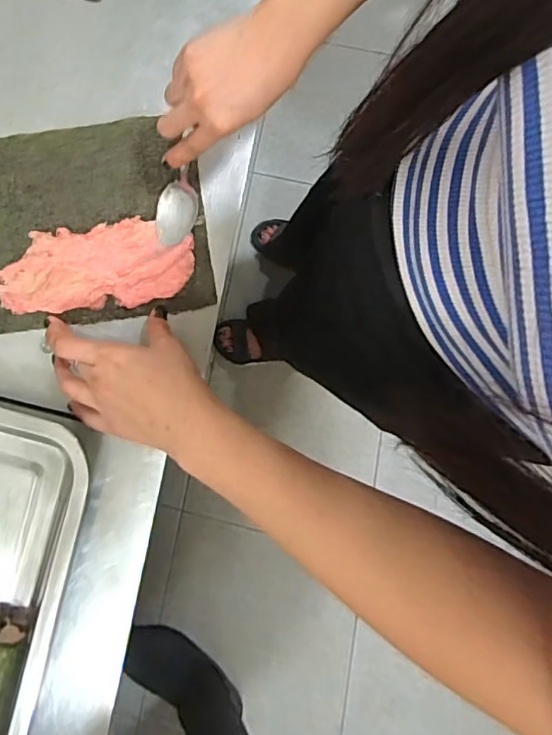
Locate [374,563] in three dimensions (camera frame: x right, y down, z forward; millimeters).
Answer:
(43, 91, 334)

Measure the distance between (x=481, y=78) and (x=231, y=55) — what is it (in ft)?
0.65

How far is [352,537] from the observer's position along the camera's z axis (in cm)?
34.0

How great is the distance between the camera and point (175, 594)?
1258mm

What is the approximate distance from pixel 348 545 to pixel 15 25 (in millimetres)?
516

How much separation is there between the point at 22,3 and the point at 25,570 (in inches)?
20.43

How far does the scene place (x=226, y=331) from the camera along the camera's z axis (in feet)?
4.00

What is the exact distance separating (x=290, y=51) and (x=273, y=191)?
0.97 meters

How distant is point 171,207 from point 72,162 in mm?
110

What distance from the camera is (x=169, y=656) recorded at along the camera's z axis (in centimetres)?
119.9

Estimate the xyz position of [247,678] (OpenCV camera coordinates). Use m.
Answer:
(-0.090, 0.575, 1.297)

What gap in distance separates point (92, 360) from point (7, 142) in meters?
0.23

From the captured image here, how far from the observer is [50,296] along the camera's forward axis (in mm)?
430

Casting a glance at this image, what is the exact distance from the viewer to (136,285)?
17.33 inches

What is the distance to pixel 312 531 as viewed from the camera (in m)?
0.35

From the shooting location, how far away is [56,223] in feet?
1.42

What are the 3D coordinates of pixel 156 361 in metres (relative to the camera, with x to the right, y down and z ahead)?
(-0.090, -0.009, 0.383)

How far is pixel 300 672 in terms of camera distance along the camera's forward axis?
4.394 feet
